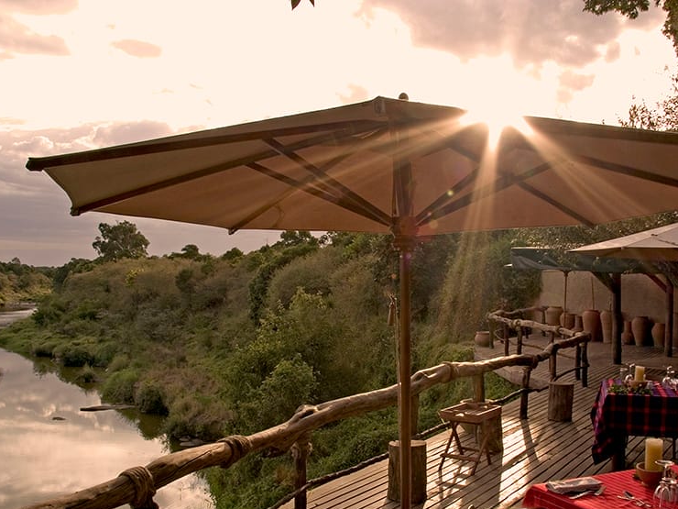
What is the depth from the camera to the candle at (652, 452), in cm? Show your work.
Edges: (654, 438), (653, 471)
Actual size parallel to the image plane ≈ 19.0 cm
Size in pixels = sqrt((654 - 653)^2 + (471 - 438)^2) = 33 px
Focal length ≈ 590 px
Distance from the camera = focal length * actual size / size in pixels = 590 * 19.0 / 33 = 339.7 cm
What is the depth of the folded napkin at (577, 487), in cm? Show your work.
Edges: (548, 490), (603, 483)
Actual size parallel to the image plane ≈ 29.7 cm
Size in pixels = sqrt((603 - 548)^2 + (490 - 483)^2) = 55 px
Distance from the camera = focal length * actual size / size in pixels = 590 * 29.7 / 55 = 318.6 cm
